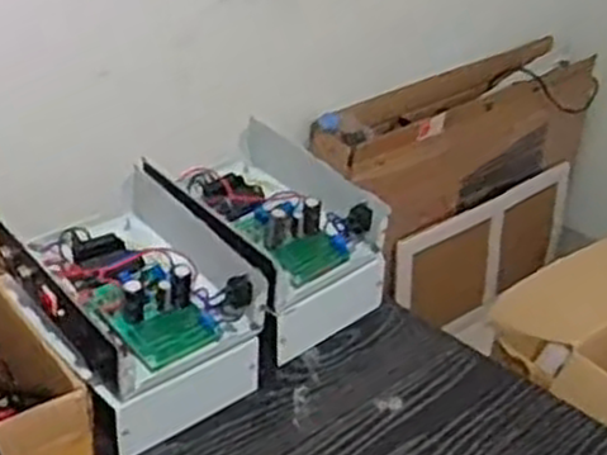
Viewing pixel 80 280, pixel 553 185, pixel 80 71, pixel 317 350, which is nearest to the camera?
pixel 80 280

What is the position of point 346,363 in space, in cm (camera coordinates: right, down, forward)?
(4.0, 12.6, 86.8)

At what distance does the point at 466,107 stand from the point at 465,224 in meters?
0.27

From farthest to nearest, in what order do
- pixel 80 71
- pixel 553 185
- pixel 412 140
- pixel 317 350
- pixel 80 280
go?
1. pixel 553 185
2. pixel 412 140
3. pixel 80 71
4. pixel 317 350
5. pixel 80 280

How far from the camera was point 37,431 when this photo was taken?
25.23 inches

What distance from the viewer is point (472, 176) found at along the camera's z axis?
77.06 inches

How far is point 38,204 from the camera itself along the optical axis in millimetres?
1373

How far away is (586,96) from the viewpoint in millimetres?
2101

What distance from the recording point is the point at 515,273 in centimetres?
213.6

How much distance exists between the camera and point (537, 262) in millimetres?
2105

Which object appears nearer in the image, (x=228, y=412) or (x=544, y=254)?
(x=228, y=412)

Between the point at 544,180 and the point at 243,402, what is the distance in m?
1.41

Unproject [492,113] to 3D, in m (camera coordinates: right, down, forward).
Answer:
(0.390, -0.235, 1.921)

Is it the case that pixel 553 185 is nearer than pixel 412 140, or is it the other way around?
pixel 412 140

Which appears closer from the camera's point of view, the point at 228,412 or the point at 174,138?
the point at 228,412

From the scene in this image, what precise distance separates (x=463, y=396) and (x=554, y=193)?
1333 millimetres

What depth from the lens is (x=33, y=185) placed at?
53.78 inches

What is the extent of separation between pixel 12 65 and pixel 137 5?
7.71 inches

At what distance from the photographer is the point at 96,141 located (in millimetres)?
1368

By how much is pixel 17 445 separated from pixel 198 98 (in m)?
0.82

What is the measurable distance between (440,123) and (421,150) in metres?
0.07

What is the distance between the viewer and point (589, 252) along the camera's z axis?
136.2 centimetres

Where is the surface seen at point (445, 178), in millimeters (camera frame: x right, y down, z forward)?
(295, -103, 1936)
